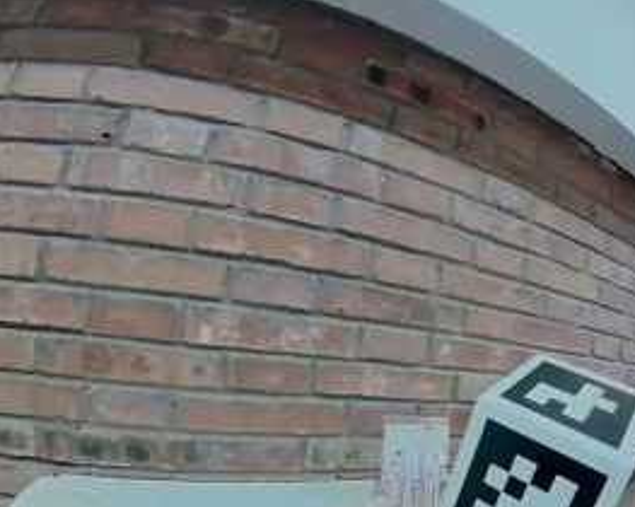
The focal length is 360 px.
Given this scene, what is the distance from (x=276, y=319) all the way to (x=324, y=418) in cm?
16.0

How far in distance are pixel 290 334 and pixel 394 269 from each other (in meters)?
0.182

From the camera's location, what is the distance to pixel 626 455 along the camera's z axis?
0.073m

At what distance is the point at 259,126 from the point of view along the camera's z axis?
52.9 centimetres

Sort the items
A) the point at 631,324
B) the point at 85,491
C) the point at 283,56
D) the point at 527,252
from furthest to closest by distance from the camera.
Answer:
the point at 631,324 → the point at 527,252 → the point at 283,56 → the point at 85,491

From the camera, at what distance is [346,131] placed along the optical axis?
1.822 feet

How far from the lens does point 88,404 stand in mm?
436

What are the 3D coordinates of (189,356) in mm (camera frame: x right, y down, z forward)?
(-171, 126, 472)

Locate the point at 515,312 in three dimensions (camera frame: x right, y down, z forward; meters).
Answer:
(0.353, 0.093, 0.587)

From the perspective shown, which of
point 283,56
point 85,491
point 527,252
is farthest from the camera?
point 527,252

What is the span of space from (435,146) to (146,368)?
1.750 ft

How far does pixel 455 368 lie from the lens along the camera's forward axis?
0.548 metres

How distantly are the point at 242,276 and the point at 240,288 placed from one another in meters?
0.016

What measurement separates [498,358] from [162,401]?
540 mm

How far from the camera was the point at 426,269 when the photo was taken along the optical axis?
55.8 centimetres

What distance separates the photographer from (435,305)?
554 millimetres

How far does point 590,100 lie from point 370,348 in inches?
21.60

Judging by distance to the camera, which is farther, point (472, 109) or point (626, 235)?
point (626, 235)

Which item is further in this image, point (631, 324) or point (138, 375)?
point (631, 324)

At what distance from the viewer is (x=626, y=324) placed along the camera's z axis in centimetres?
66.1

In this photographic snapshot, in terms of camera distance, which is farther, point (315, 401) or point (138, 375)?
point (315, 401)

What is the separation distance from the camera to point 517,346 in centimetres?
58.0

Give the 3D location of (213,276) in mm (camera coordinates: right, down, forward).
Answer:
(-135, 27, 493)
